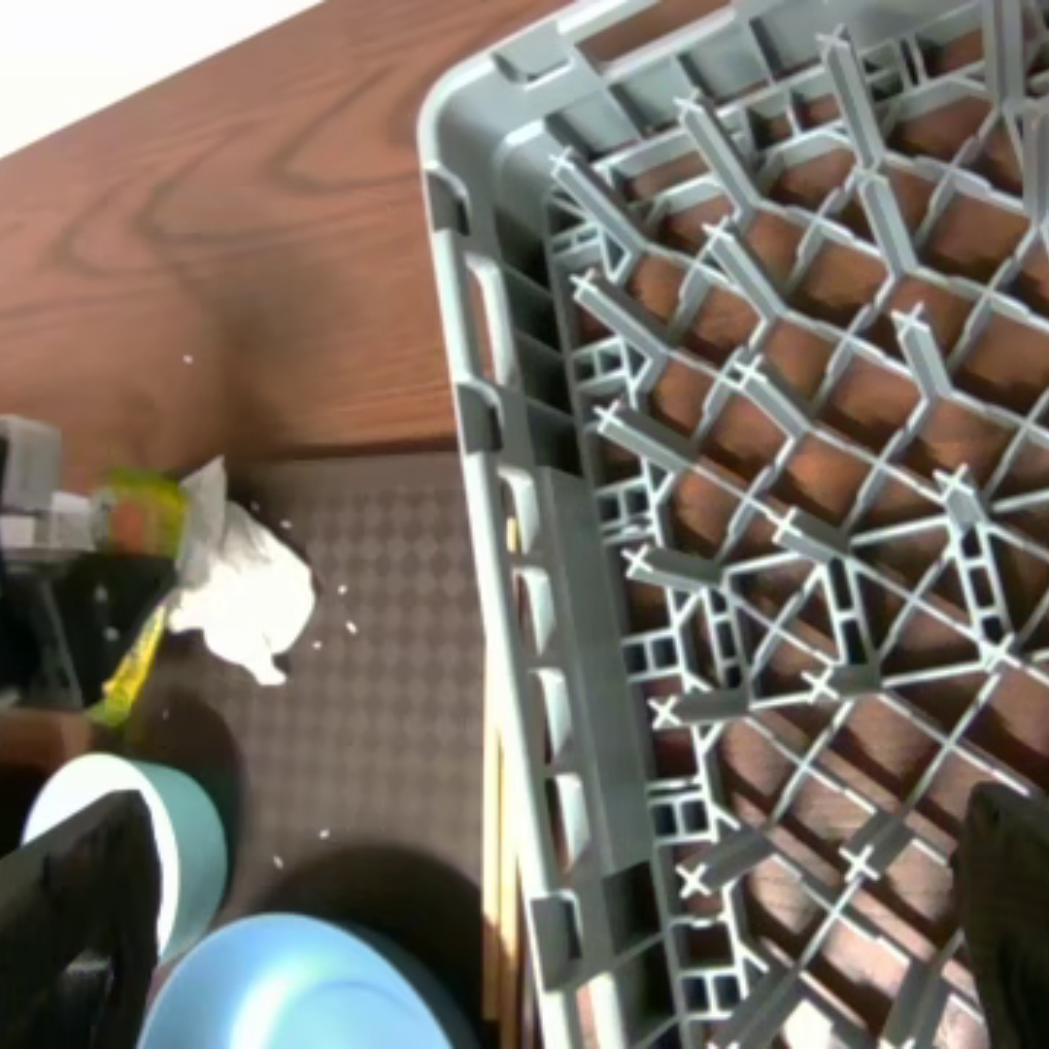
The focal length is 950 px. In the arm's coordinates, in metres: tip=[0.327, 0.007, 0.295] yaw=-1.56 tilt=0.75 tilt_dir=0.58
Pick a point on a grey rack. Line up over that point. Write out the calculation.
Grey rack: pixel (686, 642)
Going straight down, the gripper lands at: (925, 740)
Offset right in the picture ~ -0.091 m
Offset up in the picture ~ 0.038 m
Picture right, in the arm's axes = (cos(yaw), sin(yaw)) = (cos(-1.56), sin(-1.56)) = (0.011, -1.000)
Picture up, in the arm's axes = (-sin(yaw), cos(yaw)) = (1.000, 0.011)
Move = offset right * picture right + offset up * picture up = -0.091 * (0.011, -1.000) + 0.038 * (1.000, 0.011) = (0.037, 0.091) m
Goal = tip + move = (0.327, 0.007) + (0.037, 0.091) = (0.364, 0.098) m
Length of the move = sqrt(0.037**2 + 0.091**2) = 0.098 m
Lined up before the move (within 0.02 m)? 0.098 >= 0.02, so no
